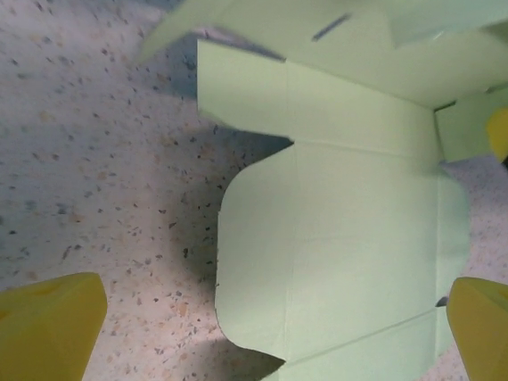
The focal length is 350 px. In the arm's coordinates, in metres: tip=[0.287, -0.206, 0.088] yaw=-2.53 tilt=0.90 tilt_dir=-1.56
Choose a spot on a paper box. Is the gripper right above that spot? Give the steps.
Paper box: pixel (343, 244)
Spot straight below the gripper: (176, 274)
Gap right in the picture ~ 0.082 m
Gap up in the picture ~ 0.014 m
Picture right, in the arm's axes = (cos(yaw), sin(yaw)) = (cos(-2.53), sin(-2.53)) = (-0.819, -0.574)
Picture up, in the arm's axes = (-sin(yaw), cos(yaw)) = (0.574, -0.819)
Move = gap right * picture right + gap up * picture up = 0.082 * (-0.819, -0.574) + 0.014 * (0.574, -0.819) = (-0.059, -0.059) m
Target = tip + move = (0.287, -0.206) + (-0.059, -0.059) = (0.228, -0.265) m
Length of the move = sqrt((-0.059)**2 + (-0.059)**2) = 0.083 m
Lined up (within 0.02 m)? 0.083 >= 0.02, so no
